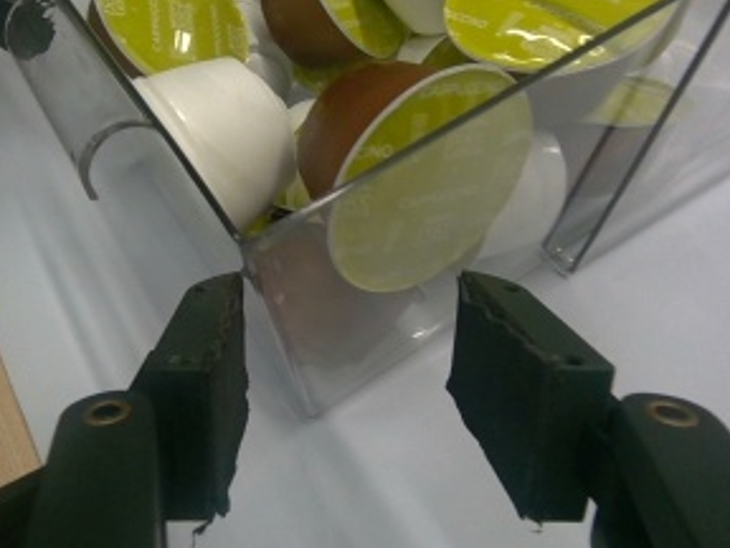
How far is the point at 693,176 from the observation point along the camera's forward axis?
0.224 metres

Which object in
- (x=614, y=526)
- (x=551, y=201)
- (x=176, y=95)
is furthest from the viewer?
(x=551, y=201)

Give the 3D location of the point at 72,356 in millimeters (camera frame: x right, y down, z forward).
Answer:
(-100, 28, 178)

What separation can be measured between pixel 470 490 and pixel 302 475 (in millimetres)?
48

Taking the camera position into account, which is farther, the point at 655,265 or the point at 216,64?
the point at 655,265

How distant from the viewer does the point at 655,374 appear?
18.1 centimetres

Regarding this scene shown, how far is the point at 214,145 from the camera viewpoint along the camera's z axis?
0.402 ft

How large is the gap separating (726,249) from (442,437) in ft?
0.412

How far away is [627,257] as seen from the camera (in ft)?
0.676

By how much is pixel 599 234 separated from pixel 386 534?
5.07 inches

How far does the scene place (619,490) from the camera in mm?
68

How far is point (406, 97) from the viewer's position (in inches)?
4.43

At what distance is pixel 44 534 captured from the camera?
47mm

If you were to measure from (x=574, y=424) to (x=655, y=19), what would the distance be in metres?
0.086

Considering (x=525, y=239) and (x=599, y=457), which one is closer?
(x=599, y=457)

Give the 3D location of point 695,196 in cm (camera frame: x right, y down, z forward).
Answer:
(12.3, -2.9, 22.2)

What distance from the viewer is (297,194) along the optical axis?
144 mm

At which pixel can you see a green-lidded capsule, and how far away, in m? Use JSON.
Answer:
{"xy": [427, 191], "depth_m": 0.113}
